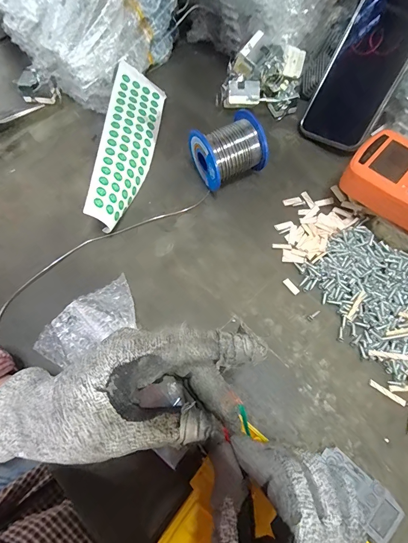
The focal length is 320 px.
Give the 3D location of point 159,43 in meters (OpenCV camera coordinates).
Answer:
(-0.058, -0.295, 0.412)

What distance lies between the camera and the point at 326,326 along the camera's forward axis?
299 millimetres

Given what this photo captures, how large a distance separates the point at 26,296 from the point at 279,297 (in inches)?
9.74

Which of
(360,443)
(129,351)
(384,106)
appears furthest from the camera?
(384,106)

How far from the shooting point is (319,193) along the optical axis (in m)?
0.353

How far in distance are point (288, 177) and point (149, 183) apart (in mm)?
157

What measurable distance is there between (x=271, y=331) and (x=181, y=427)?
14.2 cm

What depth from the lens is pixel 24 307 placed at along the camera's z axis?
0.307 metres

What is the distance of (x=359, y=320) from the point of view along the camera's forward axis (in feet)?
0.976

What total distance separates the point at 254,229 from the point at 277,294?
7.6 centimetres

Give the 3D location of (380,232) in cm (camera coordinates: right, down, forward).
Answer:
(17.7, -4.0, 31.8)

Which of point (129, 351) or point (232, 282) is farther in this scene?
point (232, 282)

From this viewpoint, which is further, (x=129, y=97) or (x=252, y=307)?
(x=129, y=97)

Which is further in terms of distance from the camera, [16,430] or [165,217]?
[165,217]

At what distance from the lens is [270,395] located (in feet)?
0.914

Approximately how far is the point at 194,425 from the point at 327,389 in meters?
0.151

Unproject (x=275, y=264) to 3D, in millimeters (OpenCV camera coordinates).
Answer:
(73, -8, 323)

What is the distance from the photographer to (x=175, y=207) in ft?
1.145

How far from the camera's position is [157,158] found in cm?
37.0

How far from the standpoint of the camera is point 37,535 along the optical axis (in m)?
0.326

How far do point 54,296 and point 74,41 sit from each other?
27.1 cm

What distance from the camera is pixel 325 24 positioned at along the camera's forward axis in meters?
0.397

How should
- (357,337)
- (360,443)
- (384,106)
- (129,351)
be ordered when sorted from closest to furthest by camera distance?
(129,351), (360,443), (357,337), (384,106)
